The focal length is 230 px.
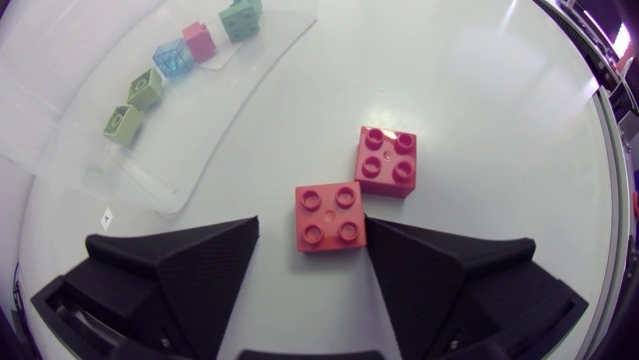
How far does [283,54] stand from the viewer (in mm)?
178

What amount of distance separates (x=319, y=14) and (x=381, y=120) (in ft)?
0.482

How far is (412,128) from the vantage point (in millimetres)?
136

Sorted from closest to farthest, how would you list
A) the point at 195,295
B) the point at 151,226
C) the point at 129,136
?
the point at 195,295 < the point at 151,226 < the point at 129,136

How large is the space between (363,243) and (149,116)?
0.683 feet

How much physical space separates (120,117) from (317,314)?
21.2cm

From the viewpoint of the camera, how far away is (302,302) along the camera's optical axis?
4.05 inches

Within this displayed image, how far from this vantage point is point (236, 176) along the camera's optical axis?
0.447 feet

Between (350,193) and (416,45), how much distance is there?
15.8 cm

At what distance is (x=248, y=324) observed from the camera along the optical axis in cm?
9.9

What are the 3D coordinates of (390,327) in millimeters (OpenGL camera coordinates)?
(43, -87, -91)

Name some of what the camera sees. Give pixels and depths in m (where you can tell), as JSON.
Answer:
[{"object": "red four-stud duplo brick", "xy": [327, 217], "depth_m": 0.102}, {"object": "clear plastic container", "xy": [171, 150]}]

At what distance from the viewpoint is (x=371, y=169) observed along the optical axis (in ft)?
0.360

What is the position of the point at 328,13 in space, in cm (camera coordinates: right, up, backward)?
(2.0, 15.8, -20.2)

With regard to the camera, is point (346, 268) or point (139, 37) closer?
point (346, 268)

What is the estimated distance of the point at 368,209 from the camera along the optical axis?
0.120 m

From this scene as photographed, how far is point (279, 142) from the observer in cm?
14.3

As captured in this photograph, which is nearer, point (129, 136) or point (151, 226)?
point (151, 226)
